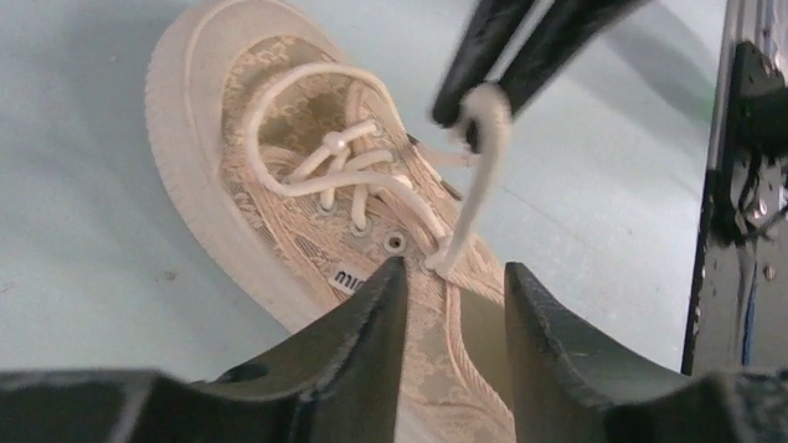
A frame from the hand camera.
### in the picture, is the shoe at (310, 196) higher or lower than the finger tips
Higher

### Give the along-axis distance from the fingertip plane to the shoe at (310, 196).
5.9 centimetres

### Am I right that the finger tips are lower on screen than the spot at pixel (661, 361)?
No

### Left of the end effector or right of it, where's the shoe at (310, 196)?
Left

